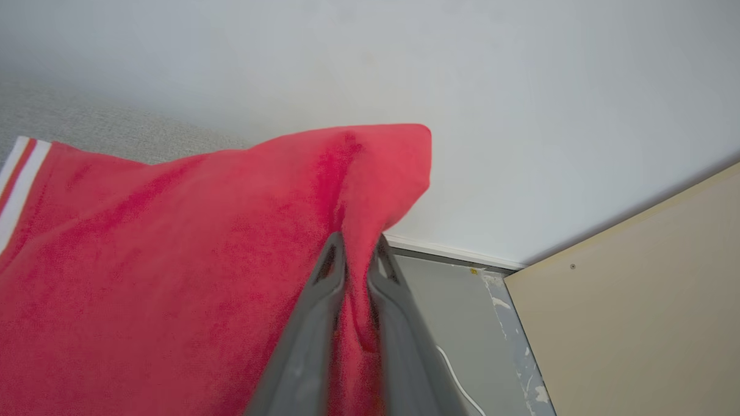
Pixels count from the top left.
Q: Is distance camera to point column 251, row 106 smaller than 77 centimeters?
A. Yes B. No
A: A. Yes
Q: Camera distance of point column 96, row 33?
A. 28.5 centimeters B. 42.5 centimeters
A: A. 28.5 centimeters
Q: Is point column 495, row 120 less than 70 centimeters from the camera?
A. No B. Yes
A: B. Yes
